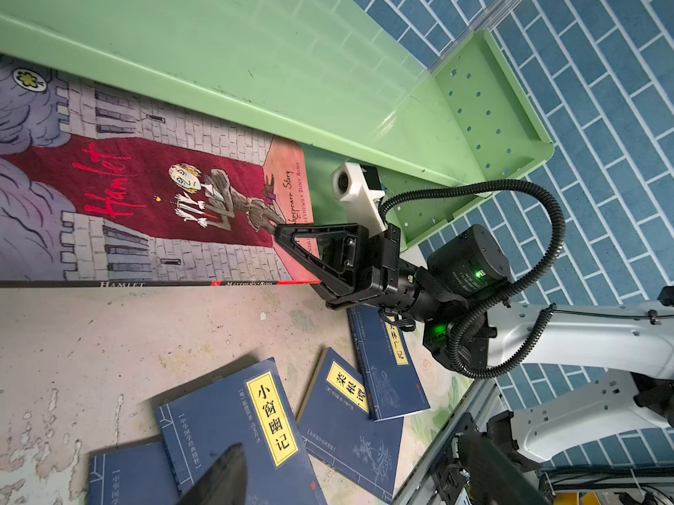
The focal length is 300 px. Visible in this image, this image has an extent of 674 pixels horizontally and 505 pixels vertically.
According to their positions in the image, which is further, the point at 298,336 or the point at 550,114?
the point at 550,114

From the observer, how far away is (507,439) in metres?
0.437

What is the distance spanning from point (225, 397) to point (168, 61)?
0.966 feet

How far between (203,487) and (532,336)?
1.022 ft

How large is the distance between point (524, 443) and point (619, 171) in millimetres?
546

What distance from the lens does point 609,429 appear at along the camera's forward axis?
0.327 meters

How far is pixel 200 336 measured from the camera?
356mm

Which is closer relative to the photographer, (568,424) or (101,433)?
(101,433)

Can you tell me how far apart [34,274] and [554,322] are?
40.7 cm

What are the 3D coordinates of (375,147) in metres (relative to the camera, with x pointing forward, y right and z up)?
(0.211, 0.027, 0.066)

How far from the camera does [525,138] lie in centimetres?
39.2

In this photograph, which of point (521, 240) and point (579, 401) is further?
point (521, 240)

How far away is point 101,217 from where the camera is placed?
214 mm

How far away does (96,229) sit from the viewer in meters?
0.210

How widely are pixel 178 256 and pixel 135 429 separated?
0.172 metres

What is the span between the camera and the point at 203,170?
261mm

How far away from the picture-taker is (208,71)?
0.139 metres

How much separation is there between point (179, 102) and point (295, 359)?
34.9 cm

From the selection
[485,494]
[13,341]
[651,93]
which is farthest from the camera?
[651,93]

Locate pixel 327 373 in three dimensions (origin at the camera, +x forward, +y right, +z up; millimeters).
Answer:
(425, -12, -165)

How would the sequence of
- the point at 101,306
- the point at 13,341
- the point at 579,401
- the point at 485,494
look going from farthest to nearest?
the point at 579,401 → the point at 101,306 → the point at 13,341 → the point at 485,494

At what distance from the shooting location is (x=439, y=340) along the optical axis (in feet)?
1.017

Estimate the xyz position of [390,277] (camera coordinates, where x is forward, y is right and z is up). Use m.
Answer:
(0.258, 0.047, -0.022)
